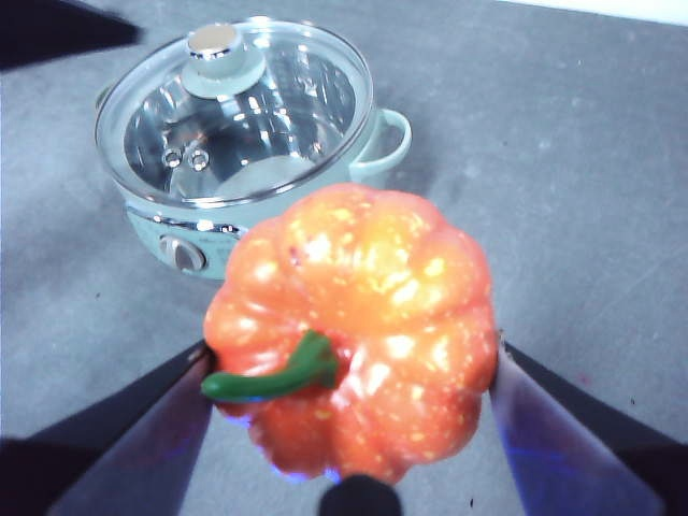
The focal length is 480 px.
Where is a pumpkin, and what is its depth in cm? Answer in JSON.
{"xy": [356, 332], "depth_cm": 12.3}
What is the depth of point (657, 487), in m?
0.079
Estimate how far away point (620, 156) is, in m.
0.522
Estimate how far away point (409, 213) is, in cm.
12.4
